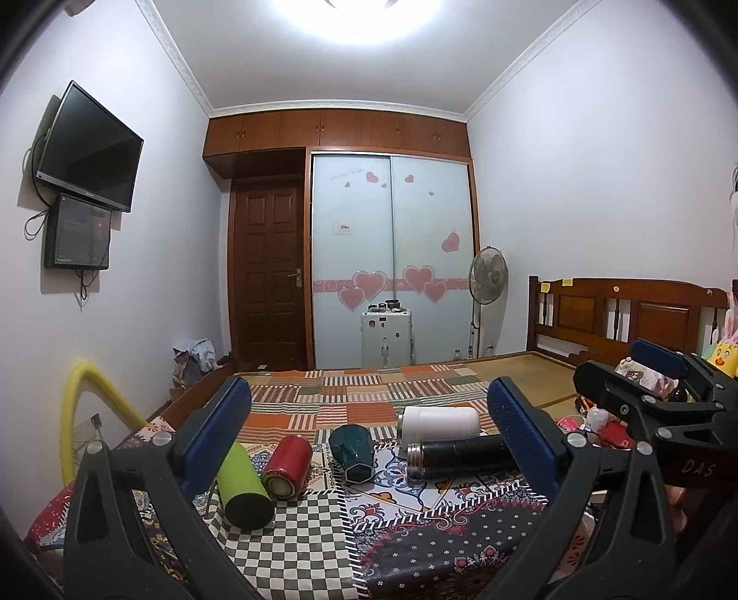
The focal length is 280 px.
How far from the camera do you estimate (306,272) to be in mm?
2290

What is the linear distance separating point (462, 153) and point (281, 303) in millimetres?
2413

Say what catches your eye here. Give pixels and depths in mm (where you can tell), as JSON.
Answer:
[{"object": "bed", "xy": [369, 393], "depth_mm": 1216}, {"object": "wooden headboard", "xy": [623, 319]}, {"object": "black flask", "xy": [461, 457], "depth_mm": 352}, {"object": "white cup", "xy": [438, 423], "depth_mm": 431}, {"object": "dark teal faceted cup", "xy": [353, 450], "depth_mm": 382}, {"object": "red can-shaped cup", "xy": [288, 466], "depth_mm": 336}]

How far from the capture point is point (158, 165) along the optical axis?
137.5 cm

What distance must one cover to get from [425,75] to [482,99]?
2.017ft

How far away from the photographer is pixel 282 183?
2.836 meters

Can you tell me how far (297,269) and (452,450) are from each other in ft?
8.936

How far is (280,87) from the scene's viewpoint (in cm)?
187.3

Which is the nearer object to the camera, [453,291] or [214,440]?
[214,440]

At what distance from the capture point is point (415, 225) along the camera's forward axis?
2421 mm

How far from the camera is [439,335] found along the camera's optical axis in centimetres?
248.6

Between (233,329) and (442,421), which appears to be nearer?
(442,421)

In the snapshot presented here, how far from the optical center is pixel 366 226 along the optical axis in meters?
2.375

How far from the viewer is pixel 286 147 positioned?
219.3 cm

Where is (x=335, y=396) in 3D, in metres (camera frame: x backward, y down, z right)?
(-1.187, 0.432, -0.149)

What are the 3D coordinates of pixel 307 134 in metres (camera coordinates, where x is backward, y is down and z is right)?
(-2.209, -1.471, -0.555)

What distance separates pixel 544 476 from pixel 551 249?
187.1cm

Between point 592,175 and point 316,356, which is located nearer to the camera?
point 592,175
